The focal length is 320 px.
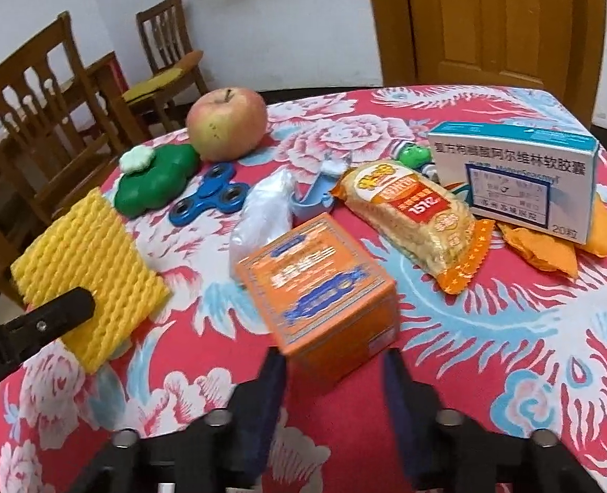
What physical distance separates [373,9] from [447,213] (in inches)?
54.08

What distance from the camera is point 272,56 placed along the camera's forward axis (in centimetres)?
150.6

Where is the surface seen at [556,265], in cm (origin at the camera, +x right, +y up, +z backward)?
(12.0, -0.7, -12.0)

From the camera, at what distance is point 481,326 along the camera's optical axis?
0.12 meters

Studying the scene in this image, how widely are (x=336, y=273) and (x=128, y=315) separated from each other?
12.9cm

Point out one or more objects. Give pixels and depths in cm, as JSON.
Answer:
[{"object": "floral red tablecloth", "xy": [528, 359], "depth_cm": 10.7}, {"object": "orange cardboard box", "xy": [318, 291], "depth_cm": 10.8}]

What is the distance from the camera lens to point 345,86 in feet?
4.84

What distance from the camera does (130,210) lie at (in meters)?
0.27

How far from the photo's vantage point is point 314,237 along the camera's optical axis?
12.4cm

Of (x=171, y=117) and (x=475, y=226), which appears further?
(x=171, y=117)

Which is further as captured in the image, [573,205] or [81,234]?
[81,234]

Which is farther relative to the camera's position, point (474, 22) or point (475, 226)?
point (474, 22)

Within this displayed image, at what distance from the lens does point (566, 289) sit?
0.395 ft

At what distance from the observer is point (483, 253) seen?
0.459 feet

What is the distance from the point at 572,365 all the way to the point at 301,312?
0.392 feet

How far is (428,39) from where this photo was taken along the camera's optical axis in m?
1.29

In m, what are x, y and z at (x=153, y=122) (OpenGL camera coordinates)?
(-1.127, 0.929, -2.106)

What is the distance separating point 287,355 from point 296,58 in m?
1.69
